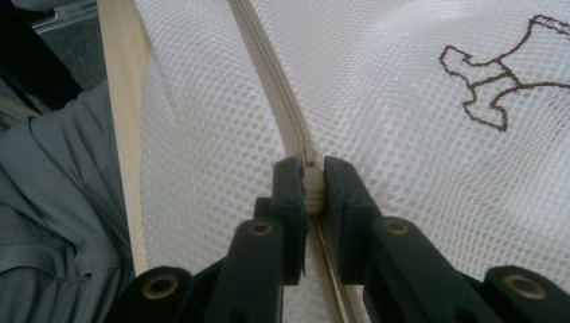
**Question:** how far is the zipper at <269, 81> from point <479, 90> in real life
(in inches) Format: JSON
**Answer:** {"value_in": 3.9}

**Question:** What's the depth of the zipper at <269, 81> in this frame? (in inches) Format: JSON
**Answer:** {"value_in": 5.3}

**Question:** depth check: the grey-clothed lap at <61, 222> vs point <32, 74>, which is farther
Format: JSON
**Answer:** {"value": "point <32, 74>"}

